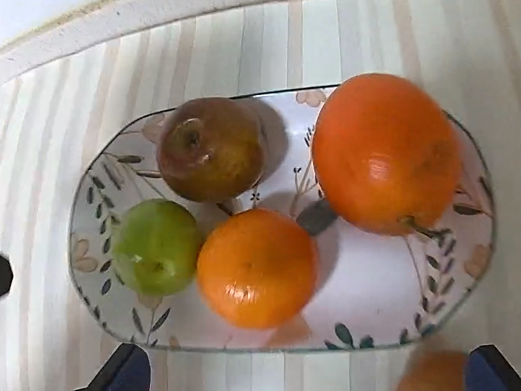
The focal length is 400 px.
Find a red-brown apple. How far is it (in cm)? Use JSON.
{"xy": [212, 151], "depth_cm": 20.2}
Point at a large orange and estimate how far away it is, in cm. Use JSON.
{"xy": [386, 153], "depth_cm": 16.9}
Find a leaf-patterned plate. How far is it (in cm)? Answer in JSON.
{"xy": [373, 302], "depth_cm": 22.4}
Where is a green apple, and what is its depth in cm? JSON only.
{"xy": [154, 247], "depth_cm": 20.7}
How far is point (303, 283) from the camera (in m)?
0.197
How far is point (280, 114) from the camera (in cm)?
24.7
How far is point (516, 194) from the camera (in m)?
0.231
